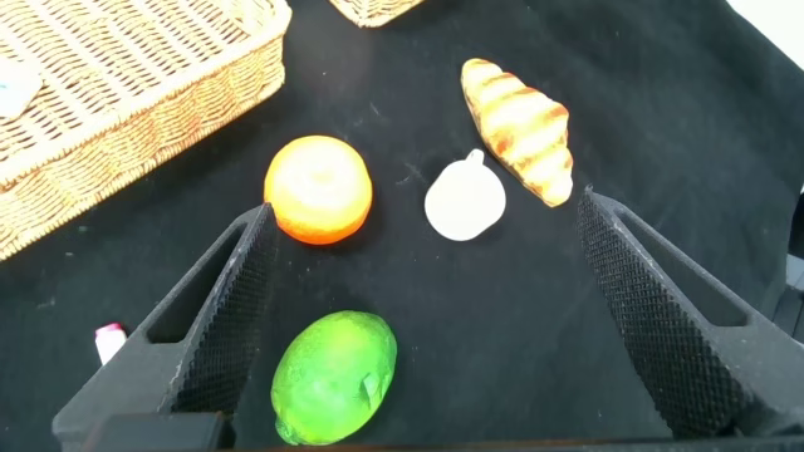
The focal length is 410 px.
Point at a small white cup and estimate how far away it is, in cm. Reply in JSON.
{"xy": [465, 199], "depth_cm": 30.2}
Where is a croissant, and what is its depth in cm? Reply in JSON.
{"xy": [518, 128], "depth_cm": 34.2}
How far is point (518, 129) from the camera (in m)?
0.342
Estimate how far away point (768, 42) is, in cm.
57.0
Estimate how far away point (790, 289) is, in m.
0.419
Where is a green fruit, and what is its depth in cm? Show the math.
Location: (336, 377)
Edges: (283, 354), (380, 403)
Size in the image = √((380 − 283)² + (403 − 354)²) = 109 px
Real size ≈ 6.2 cm
Depth = focal length × real size ÷ size in the image = 410 × 6.2 ÷ 109 = 23.3 cm
